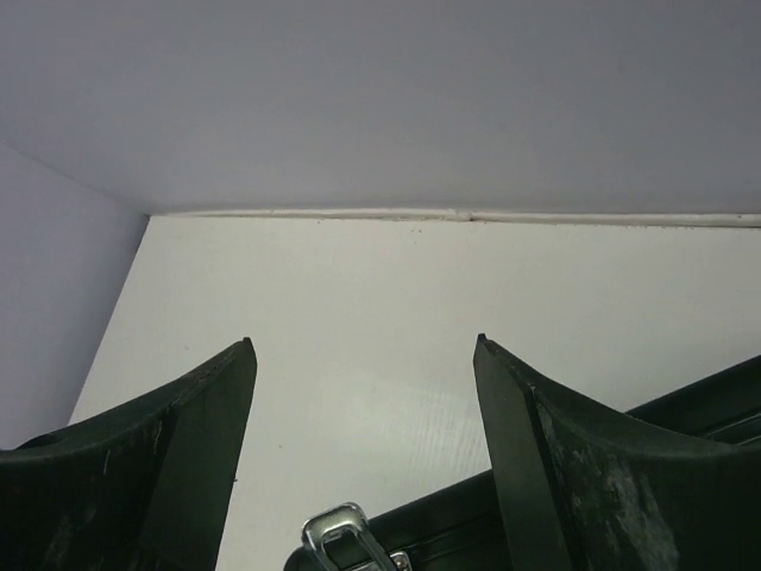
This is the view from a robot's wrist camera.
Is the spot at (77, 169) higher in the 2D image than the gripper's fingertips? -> Yes.
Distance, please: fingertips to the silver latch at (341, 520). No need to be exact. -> About 6 centimeters.
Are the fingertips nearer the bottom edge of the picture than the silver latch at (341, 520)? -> No.
